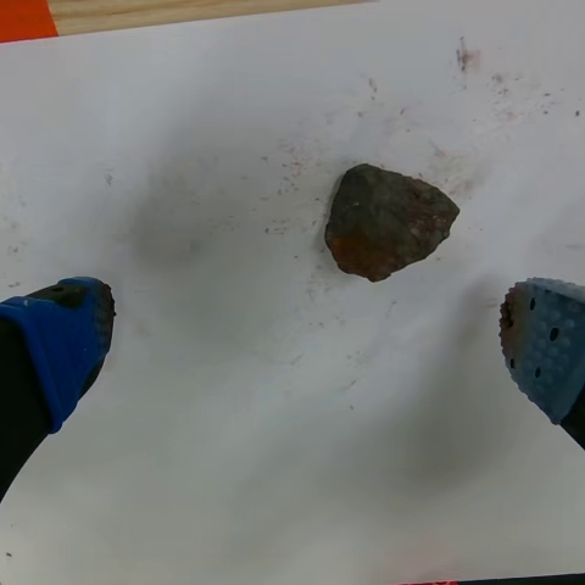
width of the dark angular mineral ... 26 millimeters.
